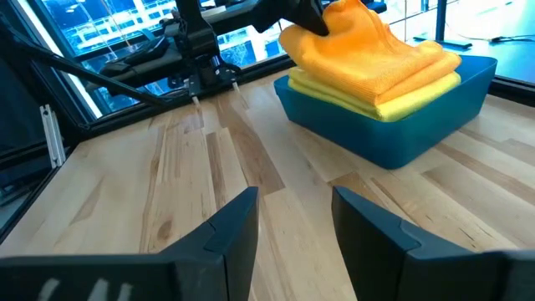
Q: Which direction and how far sideways to align the fingertips with the teal bin at column 393, row 125? (in centimeters)
A: Right by 10.7 centimeters
Q: The teal bin at column 393, row 125: how far in front of the fingers, along the direction the hand points? (in centimeters)
A: 16.4 centimeters
